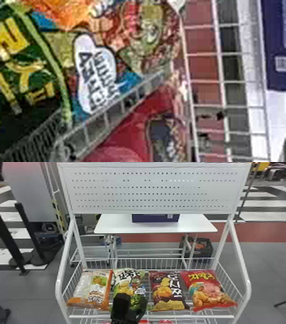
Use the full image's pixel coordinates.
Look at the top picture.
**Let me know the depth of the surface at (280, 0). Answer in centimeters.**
110.0 cm.

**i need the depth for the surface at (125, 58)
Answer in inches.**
8.5 in.

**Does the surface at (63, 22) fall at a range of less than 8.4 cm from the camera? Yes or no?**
No.

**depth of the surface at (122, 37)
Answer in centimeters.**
20.9 cm.

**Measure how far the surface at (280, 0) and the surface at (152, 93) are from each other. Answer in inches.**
36.4 in.

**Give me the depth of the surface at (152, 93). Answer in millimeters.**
325 mm.

